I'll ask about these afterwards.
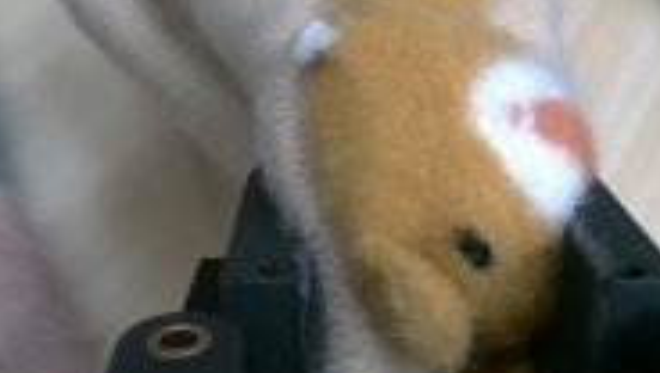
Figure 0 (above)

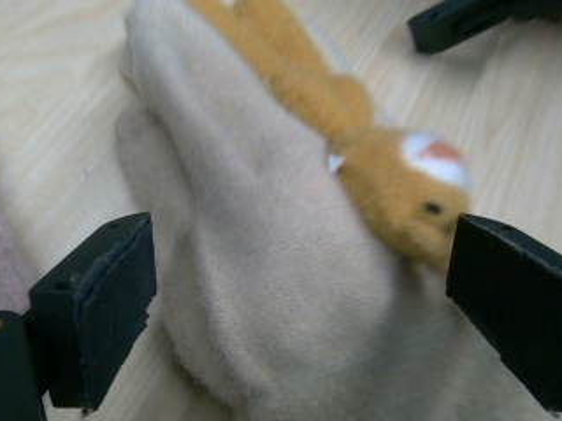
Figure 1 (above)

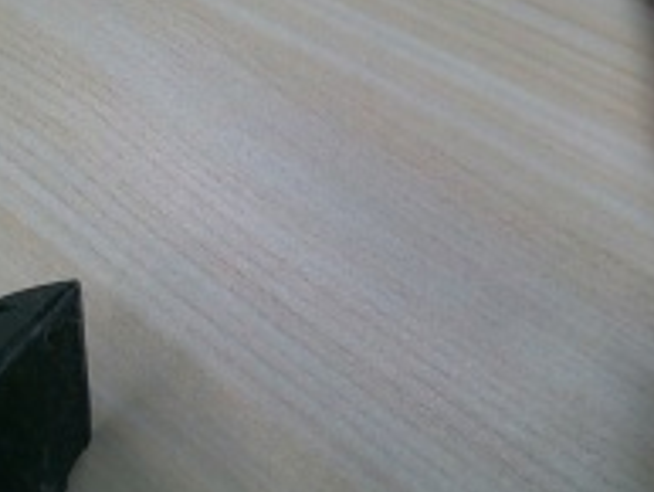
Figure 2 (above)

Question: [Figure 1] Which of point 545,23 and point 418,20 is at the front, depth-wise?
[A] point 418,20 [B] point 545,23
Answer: [A] point 418,20

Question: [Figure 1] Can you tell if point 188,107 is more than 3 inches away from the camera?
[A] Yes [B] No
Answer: [A] Yes

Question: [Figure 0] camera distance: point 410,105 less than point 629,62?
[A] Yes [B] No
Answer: [A] Yes

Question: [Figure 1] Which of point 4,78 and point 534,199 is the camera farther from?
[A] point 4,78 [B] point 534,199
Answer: [B] point 534,199

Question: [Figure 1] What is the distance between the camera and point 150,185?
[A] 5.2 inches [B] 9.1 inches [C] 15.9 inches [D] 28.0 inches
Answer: [A] 5.2 inches

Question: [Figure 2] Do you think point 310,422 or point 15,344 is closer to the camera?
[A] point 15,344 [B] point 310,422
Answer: [A] point 15,344

